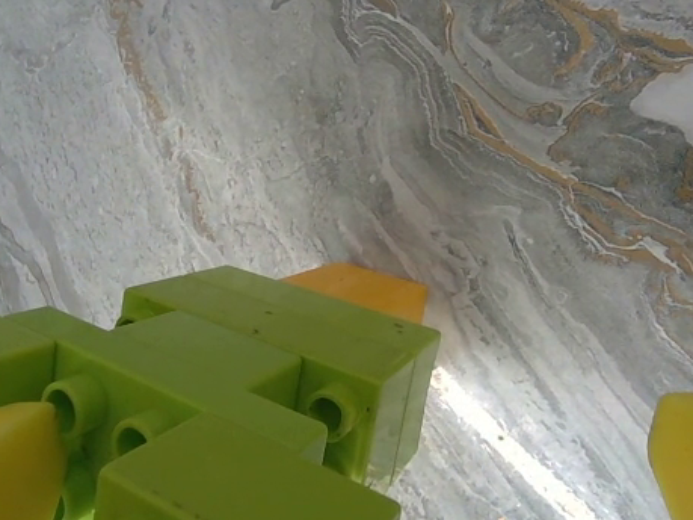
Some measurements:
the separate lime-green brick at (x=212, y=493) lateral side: left
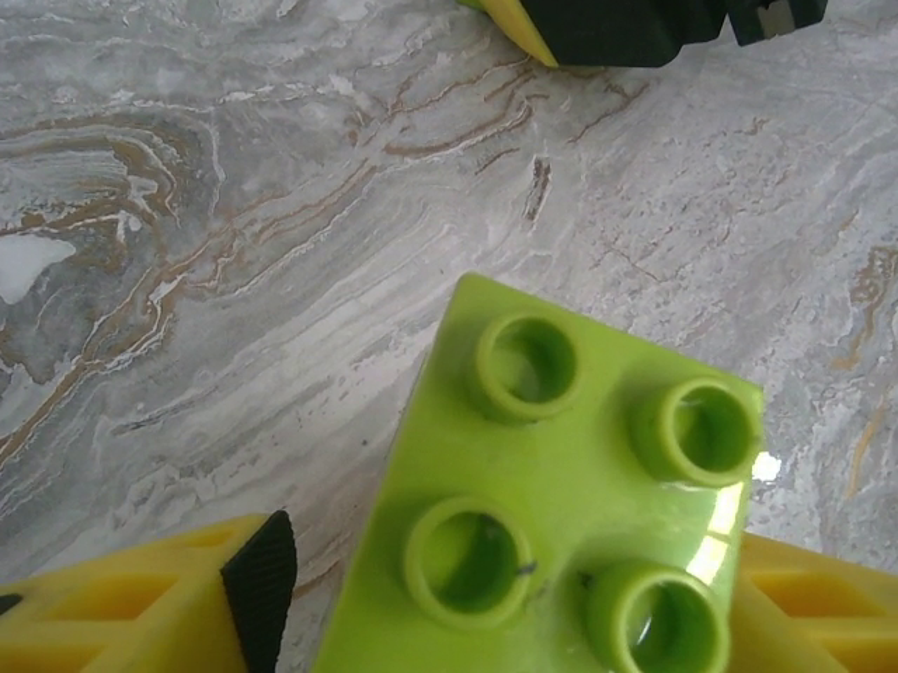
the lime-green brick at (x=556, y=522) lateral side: right
